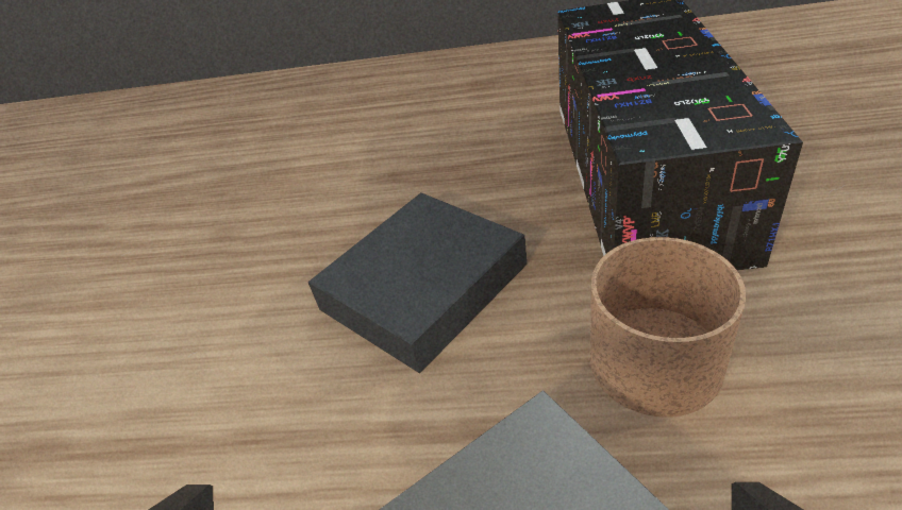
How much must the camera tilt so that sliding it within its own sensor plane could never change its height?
About 48°
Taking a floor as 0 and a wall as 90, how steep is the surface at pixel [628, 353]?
About 90°
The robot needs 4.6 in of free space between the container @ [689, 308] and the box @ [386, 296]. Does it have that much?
Nope
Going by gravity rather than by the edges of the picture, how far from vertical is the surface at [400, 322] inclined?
About 90°
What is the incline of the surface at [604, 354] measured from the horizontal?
About 90°
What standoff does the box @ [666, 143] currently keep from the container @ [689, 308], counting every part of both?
About 0.9 in
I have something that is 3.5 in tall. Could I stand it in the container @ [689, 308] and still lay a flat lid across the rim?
Nope
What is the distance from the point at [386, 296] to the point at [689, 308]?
About 6.1 in
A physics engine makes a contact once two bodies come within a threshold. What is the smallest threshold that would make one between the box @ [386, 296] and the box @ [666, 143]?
About 1.8 in
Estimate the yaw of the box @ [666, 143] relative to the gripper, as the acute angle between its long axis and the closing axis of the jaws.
About 89°
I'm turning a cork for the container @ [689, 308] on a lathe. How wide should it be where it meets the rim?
About 2.3 in
